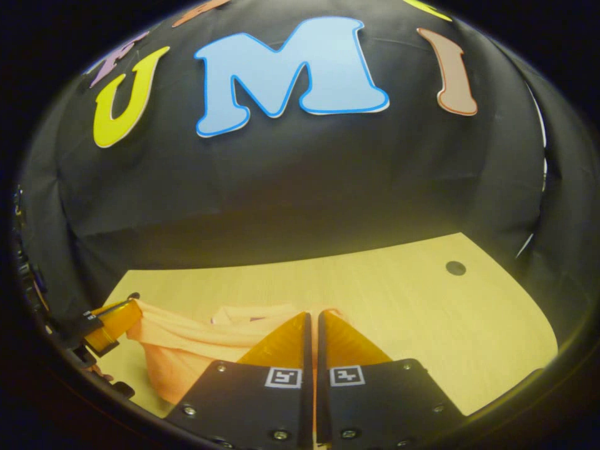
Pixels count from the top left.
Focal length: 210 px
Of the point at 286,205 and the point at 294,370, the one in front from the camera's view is the point at 294,370.
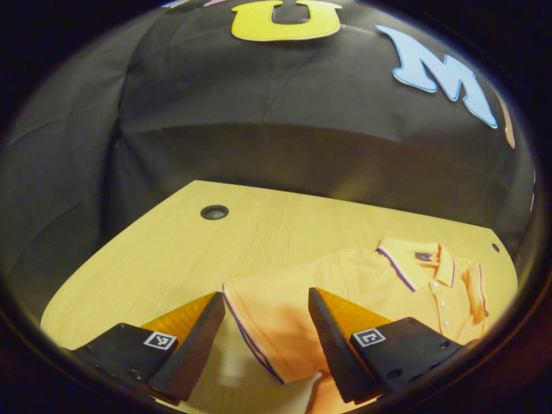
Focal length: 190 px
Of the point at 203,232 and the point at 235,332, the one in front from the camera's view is the point at 235,332.
